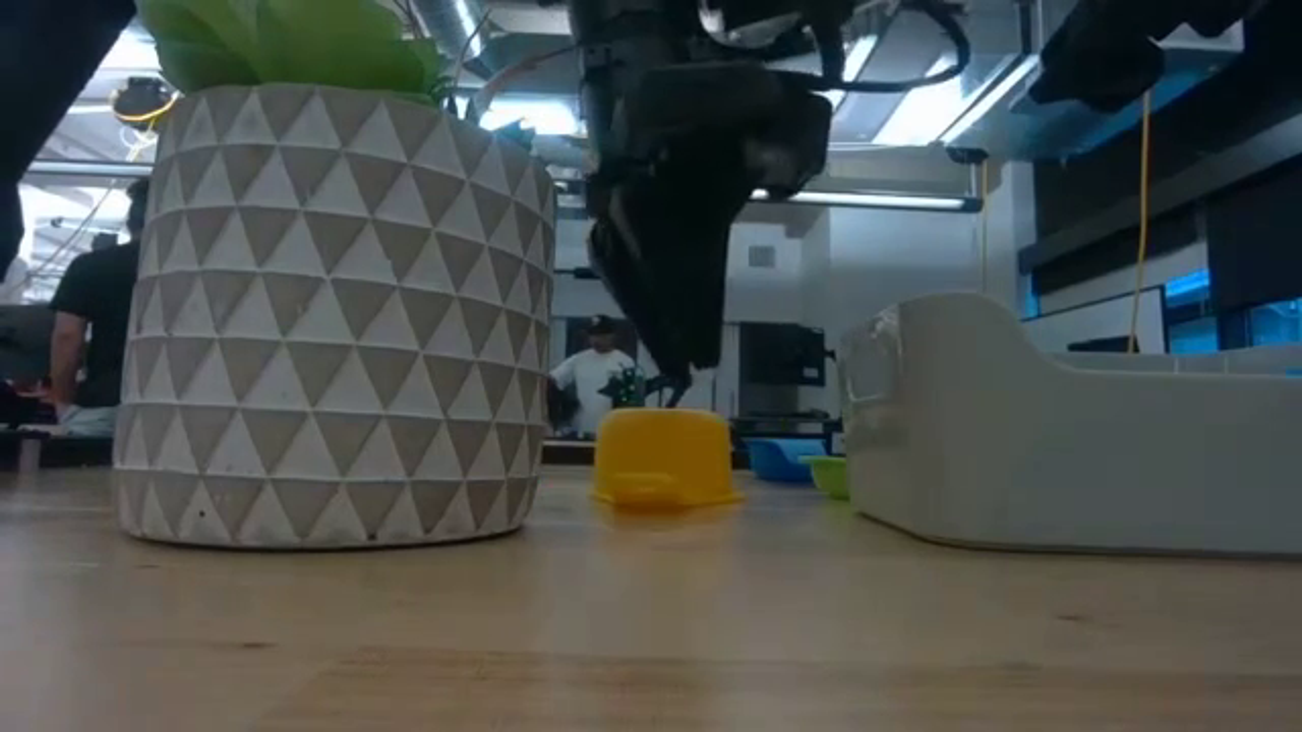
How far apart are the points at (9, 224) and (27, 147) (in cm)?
4.5
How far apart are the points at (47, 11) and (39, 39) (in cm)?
1.6
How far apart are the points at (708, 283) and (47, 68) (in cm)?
39.2
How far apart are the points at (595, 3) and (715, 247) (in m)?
0.126
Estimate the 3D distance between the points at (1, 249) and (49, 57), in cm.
11.4
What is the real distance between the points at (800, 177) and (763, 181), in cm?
1.8
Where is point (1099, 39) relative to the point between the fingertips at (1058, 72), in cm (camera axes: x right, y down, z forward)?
0.4, -0.4, -2.6
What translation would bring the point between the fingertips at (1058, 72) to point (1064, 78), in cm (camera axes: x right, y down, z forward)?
1.6, -0.6, 2.1
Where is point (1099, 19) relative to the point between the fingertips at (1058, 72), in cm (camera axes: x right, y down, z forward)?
0.3, -1.4, -2.6
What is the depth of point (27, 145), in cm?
37.9
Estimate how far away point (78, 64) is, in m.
0.377
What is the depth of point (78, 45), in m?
0.372
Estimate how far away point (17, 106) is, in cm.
36.4
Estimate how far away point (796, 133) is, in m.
0.295
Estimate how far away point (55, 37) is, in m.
0.361
